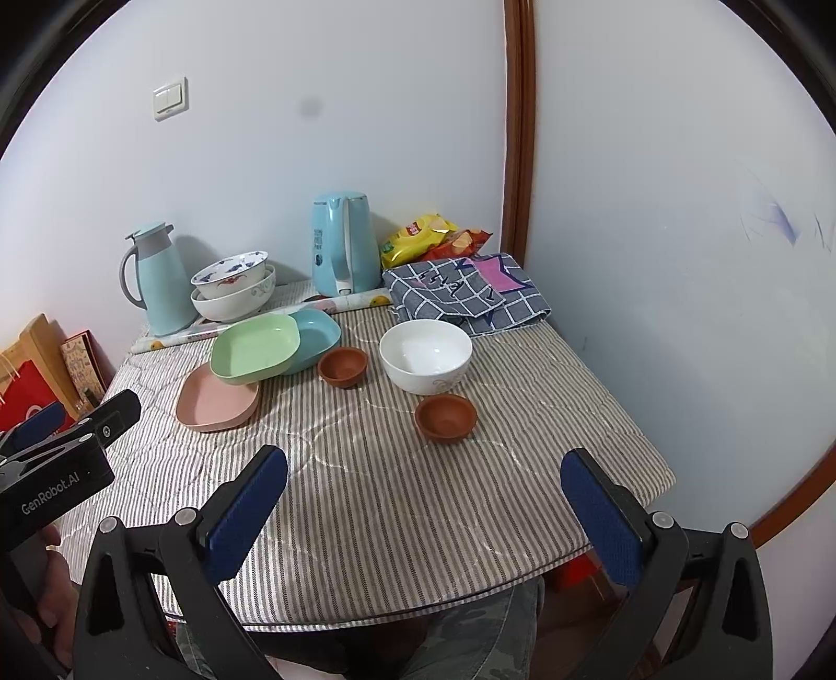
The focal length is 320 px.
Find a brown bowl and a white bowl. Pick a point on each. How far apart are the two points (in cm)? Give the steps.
Brown bowl: pixel (445, 419), depth ≈ 38.8 cm
White bowl: pixel (425, 355), depth ≈ 46.9 cm
Difference in the image plane ≈ 8.2 cm
Depth difference = 46.9 - 38.8 = 8.1 cm
Total distance = √(difference in the image plane² + depth difference²) = √(8.2² + 8.1²) = 11.5 cm
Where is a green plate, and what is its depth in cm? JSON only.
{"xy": [254, 350], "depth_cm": 45.5}
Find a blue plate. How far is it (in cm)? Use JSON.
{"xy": [320, 331], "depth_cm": 53.9}
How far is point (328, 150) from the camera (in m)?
0.579
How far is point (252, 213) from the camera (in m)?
0.605
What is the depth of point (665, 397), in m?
0.437
